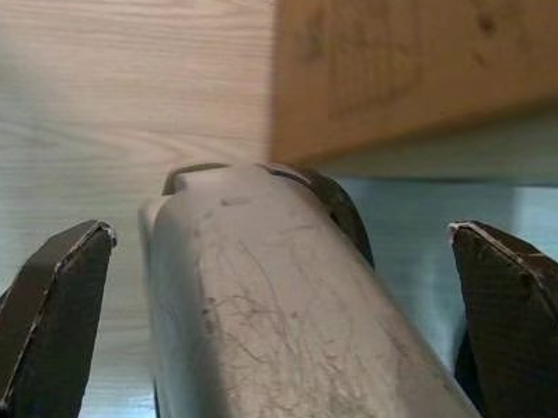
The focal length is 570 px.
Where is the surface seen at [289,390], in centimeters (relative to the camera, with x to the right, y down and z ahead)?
(0.2, 3.6, 11.4)

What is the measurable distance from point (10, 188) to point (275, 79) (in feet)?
0.812

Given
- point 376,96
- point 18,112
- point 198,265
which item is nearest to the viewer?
point 198,265

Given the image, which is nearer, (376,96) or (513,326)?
(513,326)

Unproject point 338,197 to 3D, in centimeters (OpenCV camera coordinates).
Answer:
(2.4, -0.5, 23.3)

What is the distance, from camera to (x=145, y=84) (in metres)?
0.479

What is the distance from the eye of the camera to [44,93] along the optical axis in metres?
0.459

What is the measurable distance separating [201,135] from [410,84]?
22.7 cm

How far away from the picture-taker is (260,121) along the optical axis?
510 millimetres

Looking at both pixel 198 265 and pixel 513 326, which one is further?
pixel 198 265

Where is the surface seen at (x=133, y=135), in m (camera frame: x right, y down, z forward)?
(-0.124, -0.063, 0.477)

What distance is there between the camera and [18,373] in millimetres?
69

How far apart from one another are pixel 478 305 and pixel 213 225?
83 mm

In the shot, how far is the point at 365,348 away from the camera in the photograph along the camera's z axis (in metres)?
0.123

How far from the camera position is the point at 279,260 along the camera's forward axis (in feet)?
0.487

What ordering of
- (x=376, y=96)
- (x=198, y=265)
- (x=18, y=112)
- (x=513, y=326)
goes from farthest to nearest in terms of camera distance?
(x=18, y=112), (x=376, y=96), (x=198, y=265), (x=513, y=326)

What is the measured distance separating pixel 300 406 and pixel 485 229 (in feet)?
0.157

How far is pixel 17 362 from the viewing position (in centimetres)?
7.0

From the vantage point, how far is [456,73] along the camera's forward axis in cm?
27.7

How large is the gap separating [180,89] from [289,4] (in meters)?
0.120

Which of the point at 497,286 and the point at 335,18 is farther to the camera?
the point at 335,18

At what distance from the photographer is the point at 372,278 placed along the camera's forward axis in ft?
0.501

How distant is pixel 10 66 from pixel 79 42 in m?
0.059
